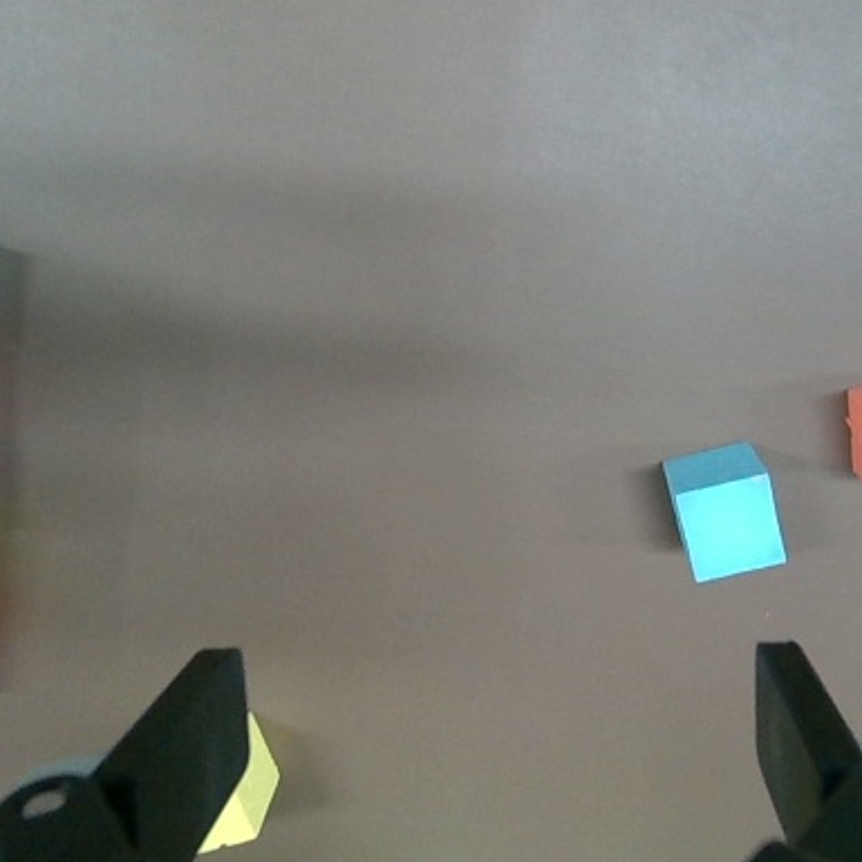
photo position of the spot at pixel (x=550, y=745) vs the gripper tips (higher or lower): Lower.
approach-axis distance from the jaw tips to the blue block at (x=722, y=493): 14.0 inches.
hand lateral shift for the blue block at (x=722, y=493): Right: 4.4 inches.
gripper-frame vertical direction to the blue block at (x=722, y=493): Down.
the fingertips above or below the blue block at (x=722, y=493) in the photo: Below.
